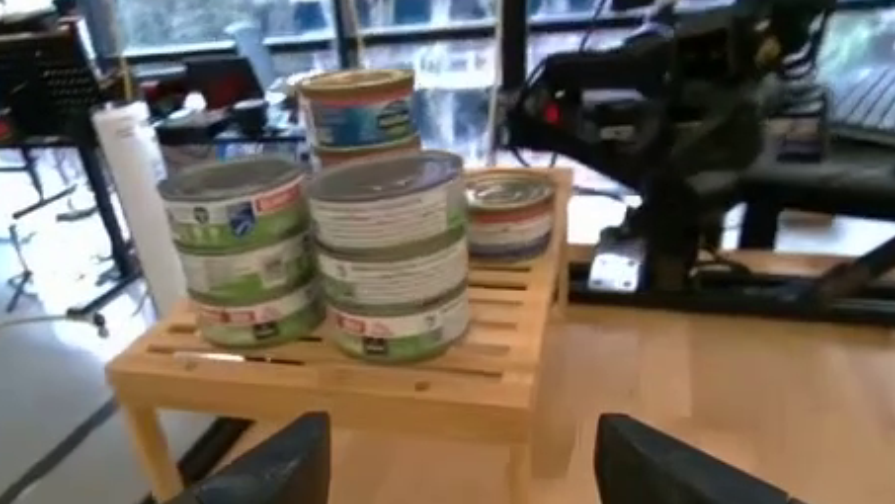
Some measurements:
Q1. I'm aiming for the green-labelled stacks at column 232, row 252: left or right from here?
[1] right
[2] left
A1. 2

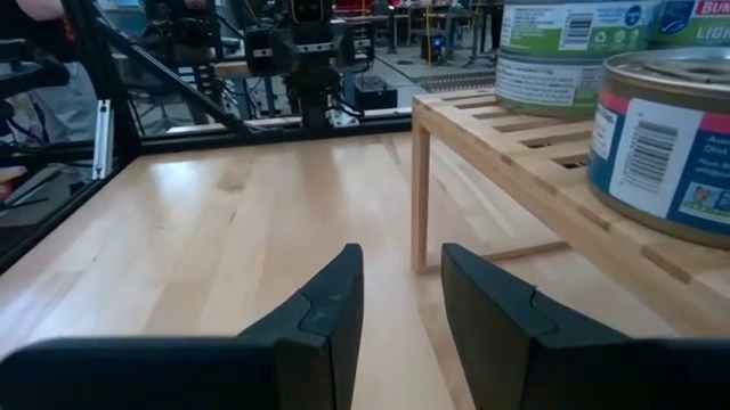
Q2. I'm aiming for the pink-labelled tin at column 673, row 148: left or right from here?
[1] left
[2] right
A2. 2

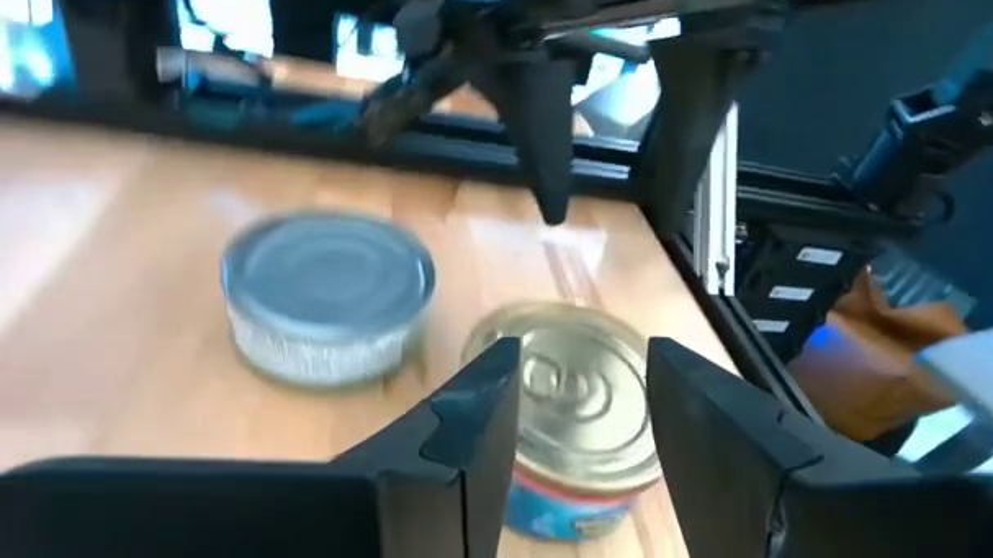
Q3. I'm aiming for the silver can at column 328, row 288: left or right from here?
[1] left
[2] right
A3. 1

